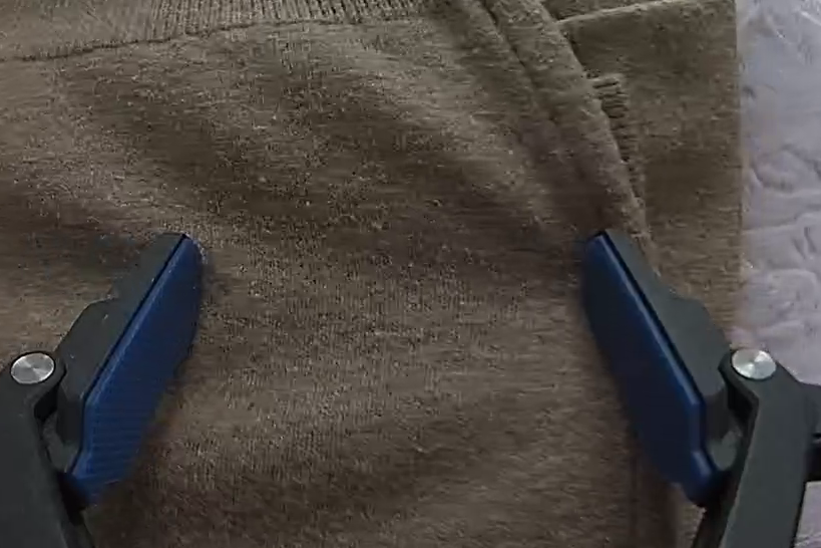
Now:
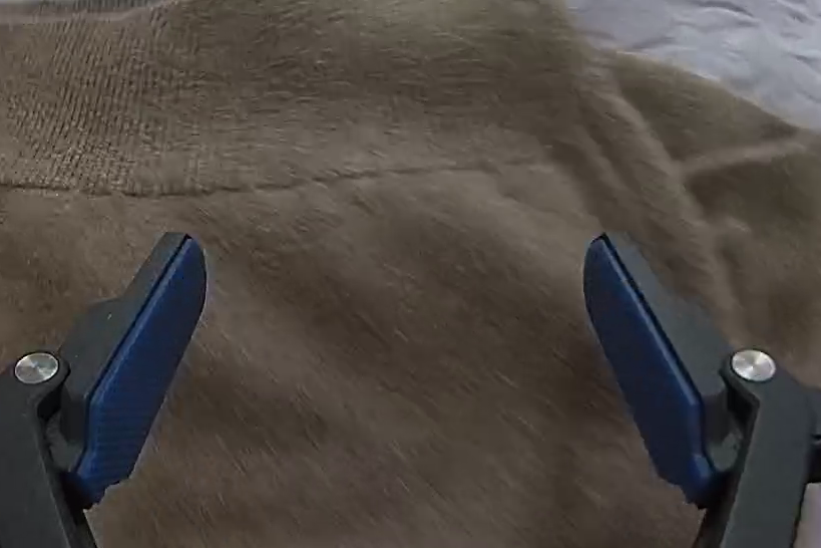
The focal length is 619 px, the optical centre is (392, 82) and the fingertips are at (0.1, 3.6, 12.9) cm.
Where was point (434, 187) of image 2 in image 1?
[302, 36]
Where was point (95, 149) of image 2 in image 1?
out of view
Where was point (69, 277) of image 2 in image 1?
out of view
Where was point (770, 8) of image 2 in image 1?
out of view
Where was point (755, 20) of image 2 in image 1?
out of view
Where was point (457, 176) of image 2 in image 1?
[326, 27]
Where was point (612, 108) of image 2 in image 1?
out of view
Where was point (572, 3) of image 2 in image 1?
out of view
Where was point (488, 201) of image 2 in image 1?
[357, 50]
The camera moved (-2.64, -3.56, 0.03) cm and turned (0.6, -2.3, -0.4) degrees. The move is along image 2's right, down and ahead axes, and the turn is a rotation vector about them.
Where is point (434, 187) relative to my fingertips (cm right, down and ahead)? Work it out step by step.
Same point in image 1: (302, 36)
Lens distortion: small
Without the rotation = (302, 36) rotated by (-0.6, 2.3, 0.4) degrees = (328, 42)
Disparity in y = 42 − 187 = -145 px
Pixels from centre = 42 − 82 = -40 px
Depth = (focal length × move down − pixels from centre × move ahead) ÷ disparity = (619 × (-3.56) − (-40) × 0.03) ÷ (-145) = (-2203.64 − (-1.2)) ÷ (-145) = -2202.44 ÷ (-145) = 15.2 cm
Right of the camera = (x − centre x) × depth ÷ focal length = (434 − 392) × 15.2 ÷ 619 = 1.0 cm
Down from the camera = (y − centre y) × depth ÷ focal length = (187 − 82) × 15.2 ÷ 619 = 2.6 cm
From the fingertips = (right, down, depth) − fingertips = (1.0, 2.6, 15.2) − (0.1, 3.6, 12.9) = (0.9, -1.0, 2.3) cm
Between the fingers? no
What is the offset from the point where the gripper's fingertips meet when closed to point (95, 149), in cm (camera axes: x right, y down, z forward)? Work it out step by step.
Same point in image 1: out of view, so can't triangulate
Depth by eye ≈ 17.0 cm
Right of the camera ≈ -8.9 cm
Down from the camera ≈ 2.0 cm
From the fingertips = (right, down, depth) − fingertips = (-8.9, 2.0, 17.0) − (0.1, 3.6, 12.9) = (-9.0, -1.6, 4.1) cm
Between the fingers? no
